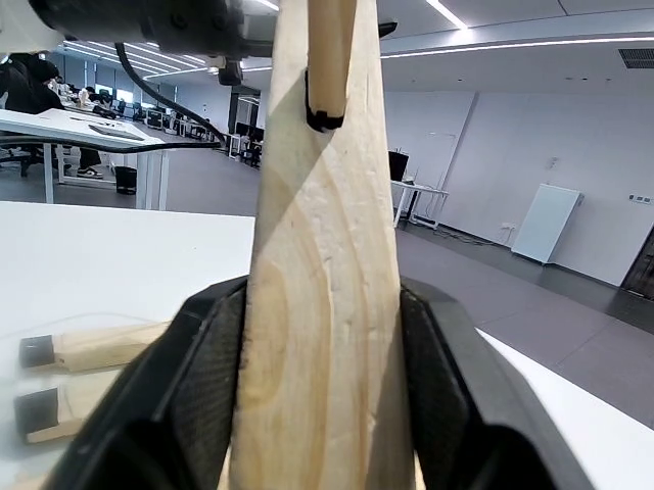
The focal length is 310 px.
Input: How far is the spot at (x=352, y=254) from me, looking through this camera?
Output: 3.3 inches
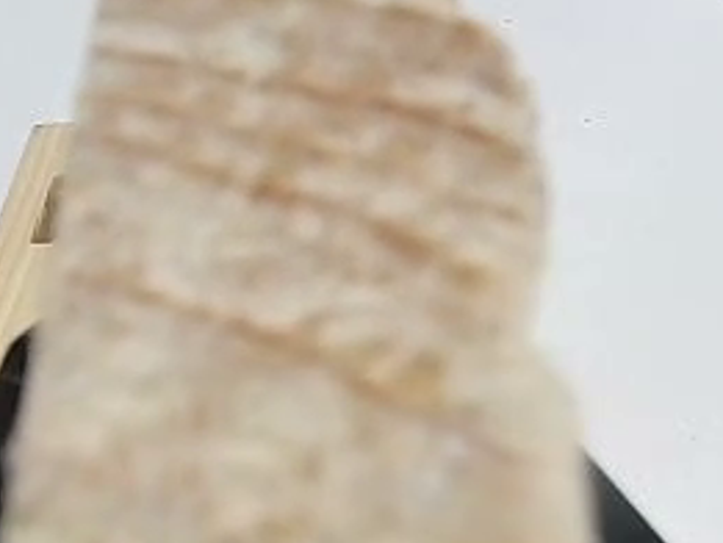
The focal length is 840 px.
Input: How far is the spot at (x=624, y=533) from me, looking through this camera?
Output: 2.6 inches
